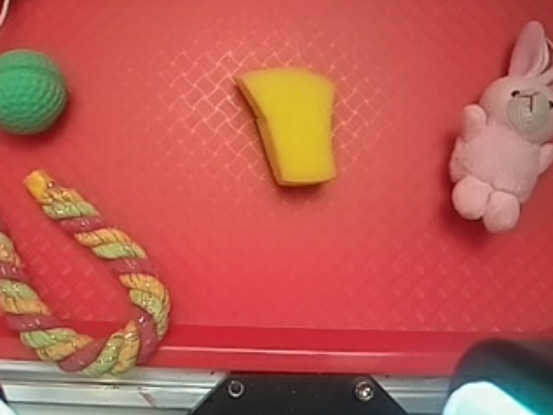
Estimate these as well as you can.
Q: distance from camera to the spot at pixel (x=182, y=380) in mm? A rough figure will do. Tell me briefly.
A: Depth: 280 mm.
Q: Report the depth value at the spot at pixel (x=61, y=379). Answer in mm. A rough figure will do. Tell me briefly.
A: About 276 mm from the camera.
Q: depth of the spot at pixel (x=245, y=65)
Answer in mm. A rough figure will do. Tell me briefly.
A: Estimated at 291 mm.
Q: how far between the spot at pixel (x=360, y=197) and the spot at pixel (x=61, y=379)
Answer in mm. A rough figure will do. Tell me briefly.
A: About 173 mm.
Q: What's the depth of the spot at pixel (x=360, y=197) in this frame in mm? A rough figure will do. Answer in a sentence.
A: The camera is 292 mm from the spot at pixel (x=360, y=197).
